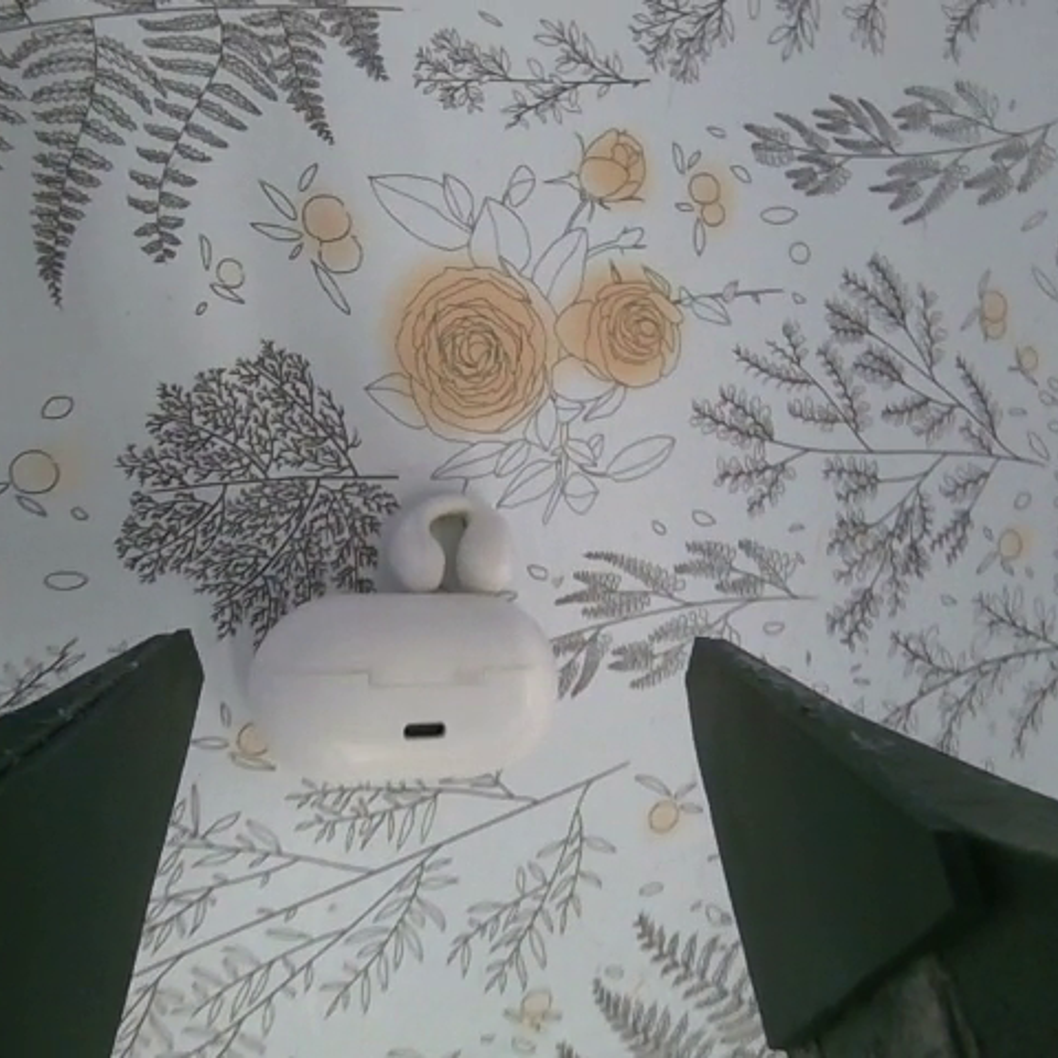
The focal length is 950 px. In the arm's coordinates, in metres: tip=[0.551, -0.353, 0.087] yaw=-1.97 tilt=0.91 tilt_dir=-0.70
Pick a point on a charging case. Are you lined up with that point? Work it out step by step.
Charging case: at (406, 691)
Where the gripper would land, going straight down: (357, 626)
Offset right in the image ~ 0.009 m
Offset up in the image ~ -0.013 m
Image right, in the arm's axes = (cos(yaw), sin(yaw)) = (cos(-1.97), sin(-1.97)) = (-0.389, -0.921)
Image up, in the arm's axes = (-sin(yaw), cos(yaw)) = (0.921, -0.389)
Move = offset right * image right + offset up * image up = 0.009 * (-0.389, -0.921) + (-0.013) * (0.921, -0.389) = (-0.015, -0.003) m
Target = tip + move = (0.551, -0.353) + (-0.015, -0.003) = (0.536, -0.356) m
Distance to move = sqrt((-0.015)**2 + (-0.003)**2) = 0.015 m
Lined up (within 0.02 m)? 0.015 < 0.02, so yes
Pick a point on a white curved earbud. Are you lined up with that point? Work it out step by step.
White curved earbud: at (444, 545)
Where the gripper would land, going straight down: (357, 626)
Offset right in the image ~ 0.023 m
Offset up in the image ~ 0.016 m
Image right, in the arm's axes = (cos(yaw), sin(yaw)) = (cos(-1.97), sin(-1.97)) = (-0.389, -0.921)
Image up, in the arm's axes = (-sin(yaw), cos(yaw)) = (0.921, -0.389)
Move = offset right * image right + offset up * image up = 0.023 * (-0.389, -0.921) + 0.016 * (0.921, -0.389) = (0.006, -0.027) m
Target = tip + move = (0.551, -0.353) + (0.006, -0.027) = (0.557, -0.380) m
Distance to move = sqrt(0.006**2 + (-0.027)**2) = 0.028 m
Lined up (within 0.02 m)? 0.028 >= 0.02, so no
